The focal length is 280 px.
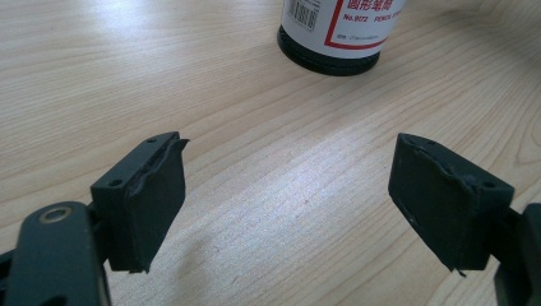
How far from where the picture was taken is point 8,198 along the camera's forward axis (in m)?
0.13

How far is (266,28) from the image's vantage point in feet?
0.75

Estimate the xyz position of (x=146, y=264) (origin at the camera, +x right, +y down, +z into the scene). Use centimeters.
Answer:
(-3.3, 3.0, 7.4)

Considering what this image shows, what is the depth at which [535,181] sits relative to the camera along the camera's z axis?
0.542 feet

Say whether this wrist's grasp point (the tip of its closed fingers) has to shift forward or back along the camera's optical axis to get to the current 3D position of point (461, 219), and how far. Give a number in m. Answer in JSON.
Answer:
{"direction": "back", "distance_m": 0.041}

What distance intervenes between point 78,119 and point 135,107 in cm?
3.1

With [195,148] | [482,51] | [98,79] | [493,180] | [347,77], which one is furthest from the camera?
[482,51]

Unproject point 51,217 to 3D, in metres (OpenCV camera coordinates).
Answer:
(-0.052, 0.015, 0.065)

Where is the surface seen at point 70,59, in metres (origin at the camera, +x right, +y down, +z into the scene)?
(-0.134, -0.063, 0.184)

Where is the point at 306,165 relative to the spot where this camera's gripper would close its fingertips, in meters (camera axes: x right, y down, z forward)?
(0.010, 0.005, 0.043)

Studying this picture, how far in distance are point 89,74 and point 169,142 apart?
12.8 cm

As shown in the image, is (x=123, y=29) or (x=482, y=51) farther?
(x=482, y=51)

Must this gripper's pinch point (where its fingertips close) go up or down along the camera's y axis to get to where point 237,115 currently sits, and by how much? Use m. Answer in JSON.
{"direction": "up", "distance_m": 0.025}

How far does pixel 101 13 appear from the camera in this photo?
0.22m

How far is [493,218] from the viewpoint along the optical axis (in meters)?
0.07

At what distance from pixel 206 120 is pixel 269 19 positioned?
0.13 metres

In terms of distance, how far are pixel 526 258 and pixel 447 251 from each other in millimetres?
20

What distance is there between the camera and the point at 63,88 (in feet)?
0.55

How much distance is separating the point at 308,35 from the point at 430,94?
10.1cm

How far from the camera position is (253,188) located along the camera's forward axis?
143mm

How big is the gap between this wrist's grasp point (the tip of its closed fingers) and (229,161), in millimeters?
51

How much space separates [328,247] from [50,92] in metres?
0.18

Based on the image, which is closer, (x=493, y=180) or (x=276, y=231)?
(x=493, y=180)

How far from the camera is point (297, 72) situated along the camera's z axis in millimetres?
201

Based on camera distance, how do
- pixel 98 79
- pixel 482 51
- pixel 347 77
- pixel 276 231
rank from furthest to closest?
pixel 482 51 → pixel 347 77 → pixel 98 79 → pixel 276 231

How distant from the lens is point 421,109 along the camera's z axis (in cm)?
19.2
